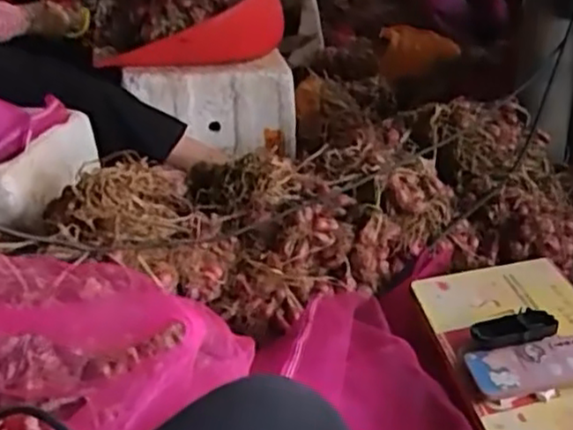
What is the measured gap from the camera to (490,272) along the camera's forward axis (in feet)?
3.363

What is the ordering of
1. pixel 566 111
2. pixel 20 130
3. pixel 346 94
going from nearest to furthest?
pixel 20 130 < pixel 566 111 < pixel 346 94

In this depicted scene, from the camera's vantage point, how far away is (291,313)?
1.060 m

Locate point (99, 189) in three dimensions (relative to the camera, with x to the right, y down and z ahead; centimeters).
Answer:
(-28.3, -4.1, 114.1)

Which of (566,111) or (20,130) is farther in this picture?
(566,111)

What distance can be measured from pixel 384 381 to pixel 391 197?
1.132 ft

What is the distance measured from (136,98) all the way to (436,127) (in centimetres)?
69.1

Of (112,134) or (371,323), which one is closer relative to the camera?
(371,323)

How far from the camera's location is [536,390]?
0.795m

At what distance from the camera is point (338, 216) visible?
1.120 metres

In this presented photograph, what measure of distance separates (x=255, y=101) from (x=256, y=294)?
2.466 ft

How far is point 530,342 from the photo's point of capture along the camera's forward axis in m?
0.846

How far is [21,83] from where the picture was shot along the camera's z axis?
60.50 inches

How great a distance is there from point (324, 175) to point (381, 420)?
1.690ft

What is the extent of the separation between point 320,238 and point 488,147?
47.4 centimetres

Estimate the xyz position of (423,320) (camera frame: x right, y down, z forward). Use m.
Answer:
(0.199, 0.154, 0.966)

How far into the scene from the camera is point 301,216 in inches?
42.76

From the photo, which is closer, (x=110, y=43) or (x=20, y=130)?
(x=20, y=130)

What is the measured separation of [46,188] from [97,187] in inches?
10.40

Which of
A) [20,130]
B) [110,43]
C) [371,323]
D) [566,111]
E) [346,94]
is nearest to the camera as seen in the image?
[371,323]

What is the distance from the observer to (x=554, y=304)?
942 millimetres

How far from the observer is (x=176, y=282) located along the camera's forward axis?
1032 mm

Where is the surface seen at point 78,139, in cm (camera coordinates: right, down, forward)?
(-41.4, -15.7, 150.8)
